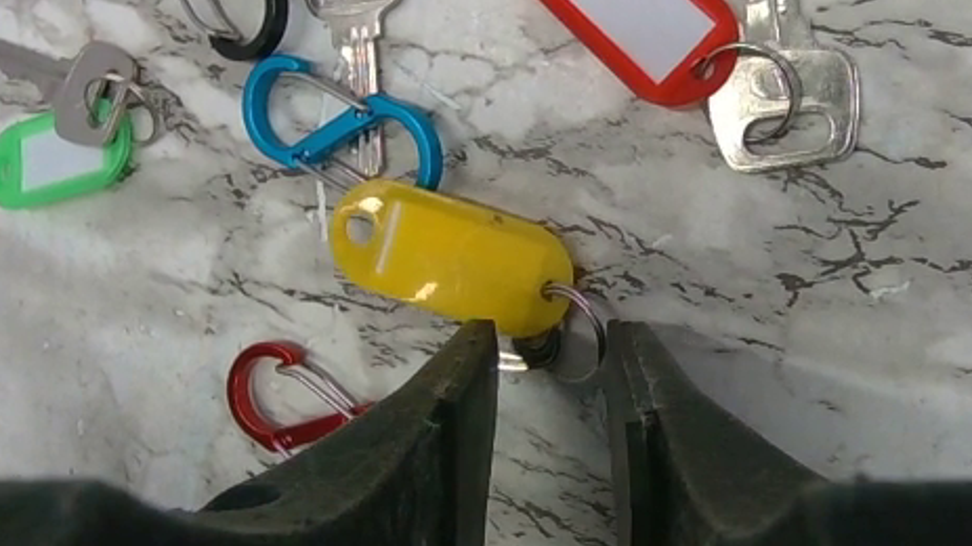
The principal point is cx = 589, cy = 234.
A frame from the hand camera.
Q: Output the position of the red clip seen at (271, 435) minus the position of the fingertips, along camera axes x right, y down, z forward, in centimetres.
A: (-6.2, 2.5, 2.8)
Q: Along the camera's axes (x right, y down, z forward), how many centimetres is the silver key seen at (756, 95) from the gripper's fingertips in x, in y, and in z? Make each value positive if it lies on that axis's positive side of the fingertips.
A: (3.5, -4.2, -0.9)
